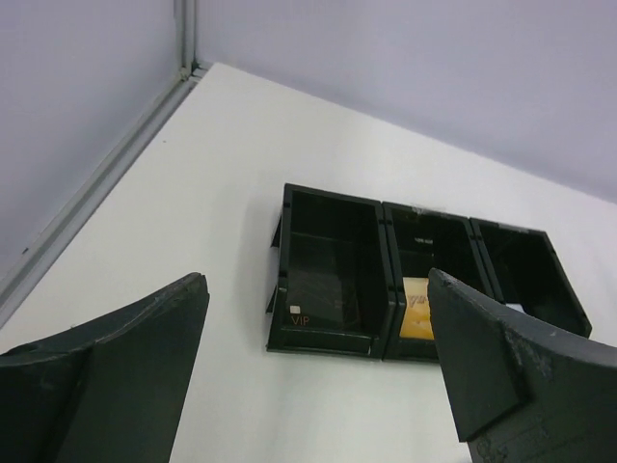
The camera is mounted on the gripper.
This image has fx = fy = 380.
Okay, how far behind point x=546, y=360 does point x=451, y=223 sit? Use a full sentence. -> Measured from the camera, point x=451, y=223 sits behind point x=546, y=360 by 40.5 cm.
Camera-to-point x=513, y=111 range? Use a full sentence. -> The z-distance from the camera to point x=513, y=111 is 67.9 cm.
Estimate, in the real 3D scene, the distance from point x=451, y=223 to point x=148, y=285. Use a full sentence. -> The Euclidean distance from point x=451, y=223 to point x=148, y=285 measures 36.5 cm.
